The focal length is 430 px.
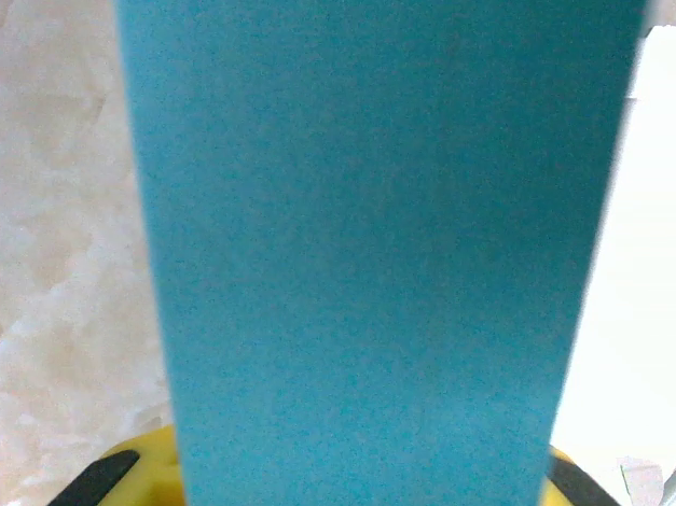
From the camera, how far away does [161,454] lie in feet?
0.206

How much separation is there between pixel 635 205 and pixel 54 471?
305 mm

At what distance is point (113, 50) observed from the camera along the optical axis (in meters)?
0.164

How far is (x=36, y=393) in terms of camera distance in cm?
19.0

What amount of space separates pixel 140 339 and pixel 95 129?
9.2cm

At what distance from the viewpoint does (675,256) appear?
0.209 metres

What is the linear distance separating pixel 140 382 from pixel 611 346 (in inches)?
9.16

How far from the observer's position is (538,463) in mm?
51

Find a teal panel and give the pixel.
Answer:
[361,253]

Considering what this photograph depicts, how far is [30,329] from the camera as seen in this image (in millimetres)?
183

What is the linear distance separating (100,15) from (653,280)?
0.900 ft

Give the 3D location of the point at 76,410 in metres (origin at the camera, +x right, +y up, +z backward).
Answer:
(-0.122, -0.074, -0.193)

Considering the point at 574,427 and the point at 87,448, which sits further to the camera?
the point at 574,427

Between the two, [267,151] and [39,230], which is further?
[39,230]

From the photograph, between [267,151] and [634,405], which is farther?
[634,405]

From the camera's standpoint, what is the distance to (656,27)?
184 millimetres

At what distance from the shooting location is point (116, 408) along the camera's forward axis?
0.195 meters

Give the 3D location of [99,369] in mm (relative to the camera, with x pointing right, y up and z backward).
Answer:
(-109, -53, -191)
